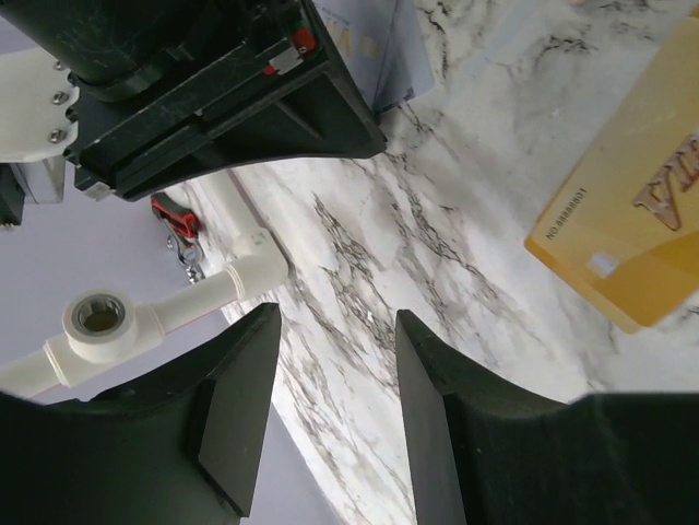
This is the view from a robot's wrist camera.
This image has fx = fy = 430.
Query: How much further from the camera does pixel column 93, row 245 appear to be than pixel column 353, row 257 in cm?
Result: 26.7 cm
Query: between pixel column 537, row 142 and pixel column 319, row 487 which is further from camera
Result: pixel column 319, row 487
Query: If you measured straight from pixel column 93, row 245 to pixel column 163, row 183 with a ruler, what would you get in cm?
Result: 46.5 cm
